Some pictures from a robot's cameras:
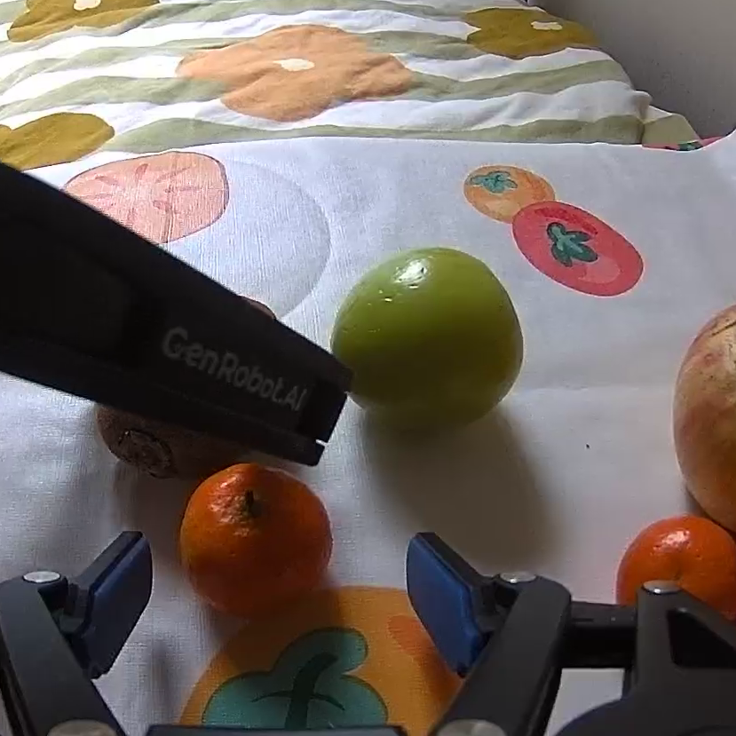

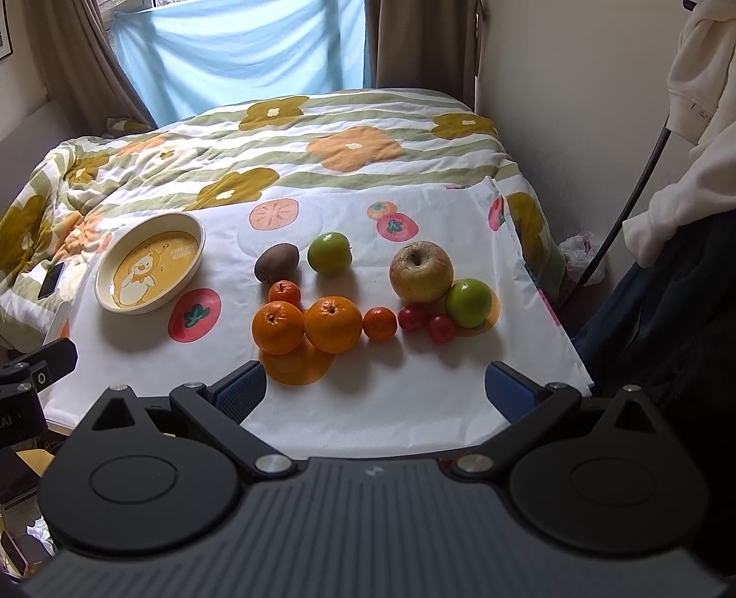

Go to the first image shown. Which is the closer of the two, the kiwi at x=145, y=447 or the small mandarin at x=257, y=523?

The small mandarin, it seems.

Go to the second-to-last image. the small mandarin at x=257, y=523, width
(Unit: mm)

About 38mm across.

